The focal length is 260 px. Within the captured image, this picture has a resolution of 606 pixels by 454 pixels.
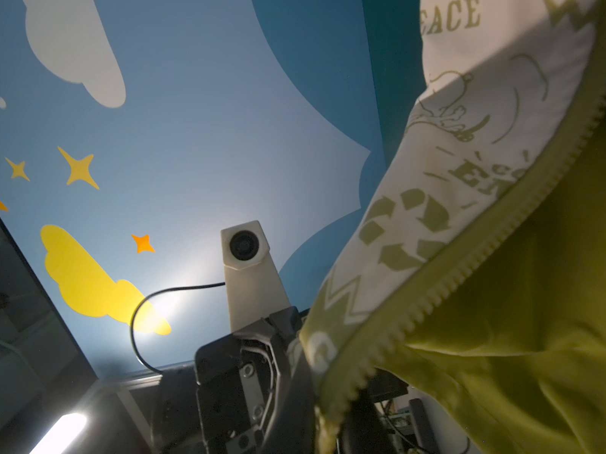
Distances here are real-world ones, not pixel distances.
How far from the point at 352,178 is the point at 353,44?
0.853ft

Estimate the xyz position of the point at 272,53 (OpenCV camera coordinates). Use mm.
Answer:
(-62, -338, 512)

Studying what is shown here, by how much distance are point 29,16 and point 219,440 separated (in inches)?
31.52

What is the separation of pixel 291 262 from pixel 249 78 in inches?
16.45

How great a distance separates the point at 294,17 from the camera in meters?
0.486

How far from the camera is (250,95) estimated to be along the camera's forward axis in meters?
0.544

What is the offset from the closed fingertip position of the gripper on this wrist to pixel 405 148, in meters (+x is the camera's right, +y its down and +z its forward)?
(0.041, -0.078, 0.014)

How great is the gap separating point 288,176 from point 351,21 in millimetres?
324

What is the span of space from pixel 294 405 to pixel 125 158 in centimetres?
70.9

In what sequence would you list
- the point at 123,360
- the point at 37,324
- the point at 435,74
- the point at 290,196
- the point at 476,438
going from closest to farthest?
the point at 435,74 → the point at 476,438 → the point at 290,196 → the point at 123,360 → the point at 37,324

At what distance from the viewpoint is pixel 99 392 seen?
838 mm

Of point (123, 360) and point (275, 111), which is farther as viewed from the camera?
point (123, 360)

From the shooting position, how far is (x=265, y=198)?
62.5 cm

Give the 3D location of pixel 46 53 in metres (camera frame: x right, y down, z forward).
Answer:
(-0.533, -0.338, 0.546)

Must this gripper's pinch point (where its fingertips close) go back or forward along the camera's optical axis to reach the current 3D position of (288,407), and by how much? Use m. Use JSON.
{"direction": "back", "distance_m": 0.031}

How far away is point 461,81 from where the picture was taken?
10.7 centimetres

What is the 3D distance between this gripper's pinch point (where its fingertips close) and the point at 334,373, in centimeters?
2.8

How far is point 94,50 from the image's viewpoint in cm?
53.7

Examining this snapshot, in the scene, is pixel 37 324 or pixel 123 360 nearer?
pixel 123 360

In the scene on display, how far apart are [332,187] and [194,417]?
479mm

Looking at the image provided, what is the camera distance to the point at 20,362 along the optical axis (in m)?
1.953

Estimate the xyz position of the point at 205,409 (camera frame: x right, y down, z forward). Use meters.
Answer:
(-0.060, 0.106, 0.171)

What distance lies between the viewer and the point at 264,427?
0.542ft

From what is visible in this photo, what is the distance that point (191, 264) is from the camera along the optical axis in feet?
2.311

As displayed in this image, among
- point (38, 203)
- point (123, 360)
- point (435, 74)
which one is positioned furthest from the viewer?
point (123, 360)

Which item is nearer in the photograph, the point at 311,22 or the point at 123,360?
the point at 311,22

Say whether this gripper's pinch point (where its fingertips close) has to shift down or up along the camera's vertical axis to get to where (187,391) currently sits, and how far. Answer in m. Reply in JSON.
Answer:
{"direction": "down", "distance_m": 0.077}
